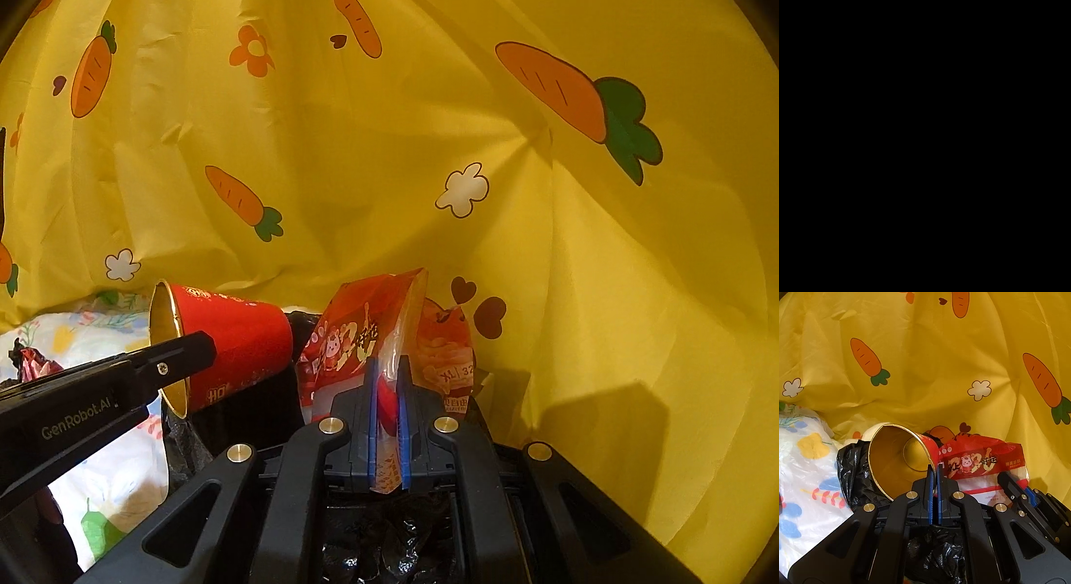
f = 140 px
Q: How long would a straight line from point column 953, row 389 to the yellow quilt at column 937, row 370 be? Tell me briefly.
A: 0.068 metres
Q: How far off is the red paper cup at column 900, row 458 from whoever took this picture? Tell me briefly.
A: It's 0.168 metres away.
Q: Which is the more distant of the black bag at column 854, row 472 and the yellow quilt at column 937, row 370? Tell me briefly.
A: The yellow quilt lies farther out.
Q: Give me the range from the camera to point column 995, row 370. Tell me briefly.
A: Maybe 0.305 metres.
